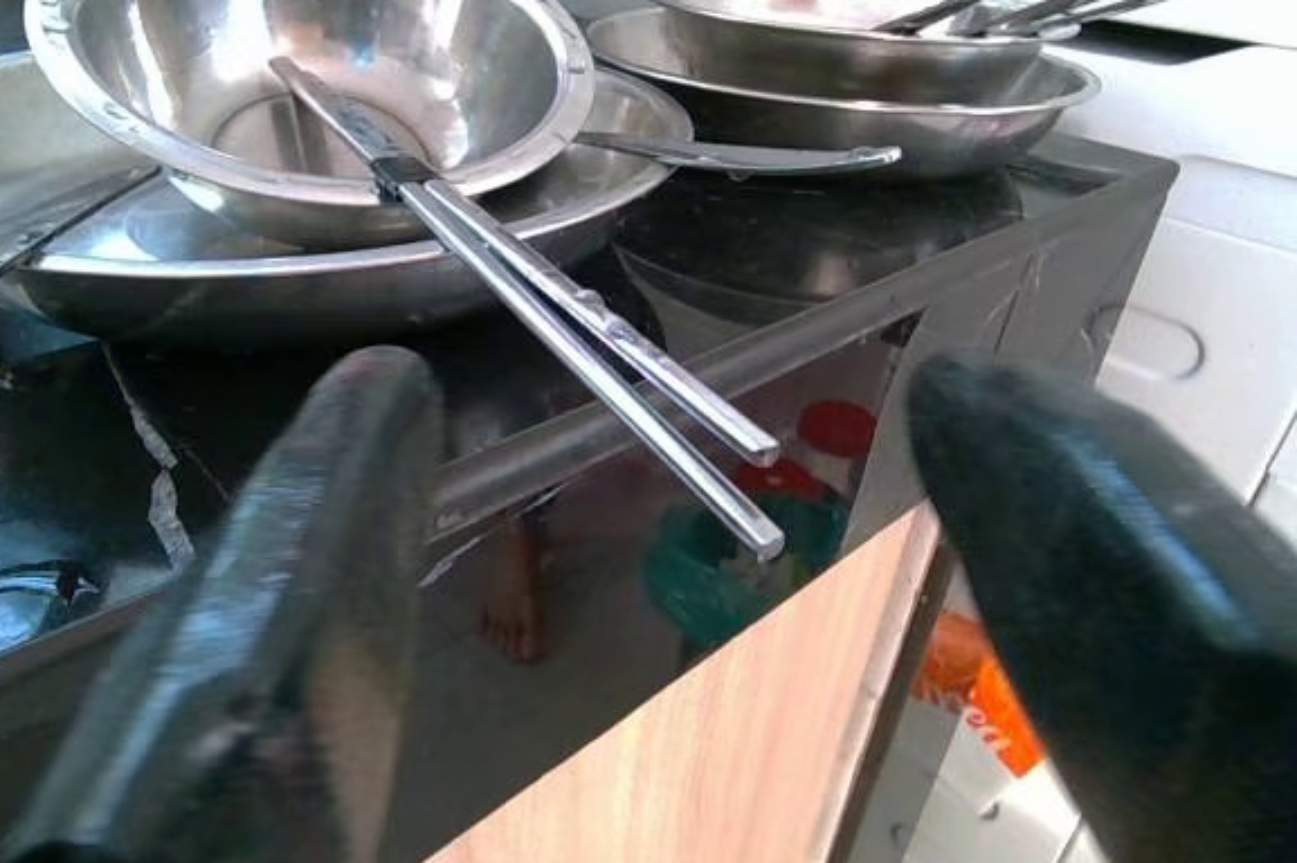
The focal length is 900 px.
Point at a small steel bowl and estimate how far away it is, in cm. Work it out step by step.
Position in the image: (799, 30)
Opposite edges: (666, 27), (1040, 51)
Size in pixels = √((1040 − 666)² + (51 − 27)²) = 375 px
Physical size ≈ 12.2 cm
Depth = focal length × physical size ÷ size in pixels = 900 × 12.2 ÷ 375 = 29.3 cm
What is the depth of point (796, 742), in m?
0.382
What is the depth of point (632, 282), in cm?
21.8
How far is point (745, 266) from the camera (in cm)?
23.3
